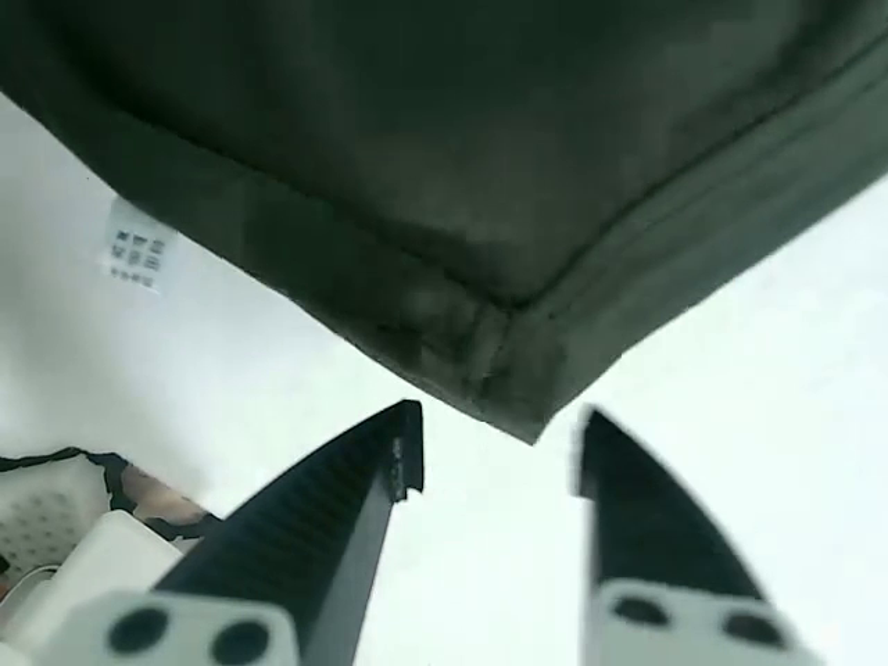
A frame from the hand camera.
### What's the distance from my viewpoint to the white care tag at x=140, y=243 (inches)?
The white care tag at x=140, y=243 sits about 6.8 in away.

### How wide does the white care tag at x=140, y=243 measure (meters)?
Best guess: 0.018 m.

